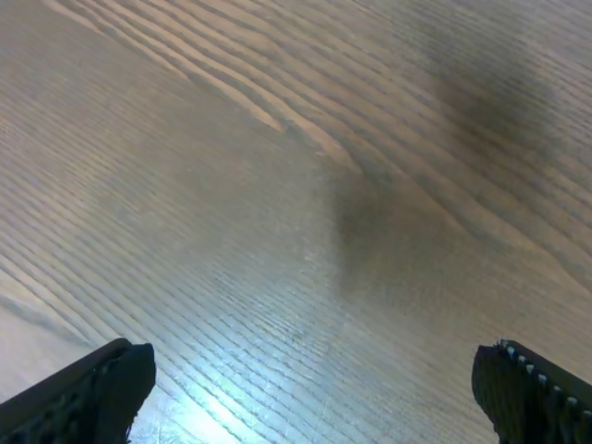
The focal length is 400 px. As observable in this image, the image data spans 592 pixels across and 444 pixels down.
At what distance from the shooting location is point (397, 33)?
0.27 metres

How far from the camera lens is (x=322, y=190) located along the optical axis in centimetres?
26.2

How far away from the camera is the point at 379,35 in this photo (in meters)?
0.28

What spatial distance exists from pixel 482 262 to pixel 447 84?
12.1 cm

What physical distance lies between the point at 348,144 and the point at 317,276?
0.09 meters

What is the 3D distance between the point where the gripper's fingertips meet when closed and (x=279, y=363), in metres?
0.16

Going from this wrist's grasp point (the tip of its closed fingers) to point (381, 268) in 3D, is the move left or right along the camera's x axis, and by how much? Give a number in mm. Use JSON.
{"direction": "right", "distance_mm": 50}

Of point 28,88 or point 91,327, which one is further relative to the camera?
point 28,88

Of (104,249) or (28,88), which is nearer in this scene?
(104,249)

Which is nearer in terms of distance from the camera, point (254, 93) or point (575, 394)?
point (575, 394)

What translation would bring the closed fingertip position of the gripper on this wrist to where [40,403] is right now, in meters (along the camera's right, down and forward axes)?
(-0.045, -0.004, -0.029)

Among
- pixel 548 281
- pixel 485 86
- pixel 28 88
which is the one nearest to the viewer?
pixel 548 281

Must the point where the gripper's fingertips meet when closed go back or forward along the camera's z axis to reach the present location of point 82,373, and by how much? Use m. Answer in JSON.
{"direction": "back", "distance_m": 0.018}

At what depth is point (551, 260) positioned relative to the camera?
0.24m

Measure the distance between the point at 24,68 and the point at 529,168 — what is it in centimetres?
36.0

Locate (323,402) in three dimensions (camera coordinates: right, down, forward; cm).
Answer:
(1.7, 11.0, 24.2)

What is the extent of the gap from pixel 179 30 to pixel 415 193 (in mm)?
203

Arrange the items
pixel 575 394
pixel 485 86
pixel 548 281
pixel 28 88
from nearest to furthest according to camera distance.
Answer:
1. pixel 575 394
2. pixel 548 281
3. pixel 485 86
4. pixel 28 88

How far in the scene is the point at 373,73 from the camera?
0.891 feet

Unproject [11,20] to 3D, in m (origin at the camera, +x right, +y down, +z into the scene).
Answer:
(-0.211, -0.150, 0.306)

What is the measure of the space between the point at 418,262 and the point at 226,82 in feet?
0.58

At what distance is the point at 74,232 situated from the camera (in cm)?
27.5

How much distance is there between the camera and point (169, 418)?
0.25m

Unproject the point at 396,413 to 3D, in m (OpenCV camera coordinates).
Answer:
(0.060, 0.115, 0.236)

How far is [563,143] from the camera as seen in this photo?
25.1cm

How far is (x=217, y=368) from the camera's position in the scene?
0.25 m

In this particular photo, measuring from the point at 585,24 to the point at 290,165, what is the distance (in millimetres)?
224
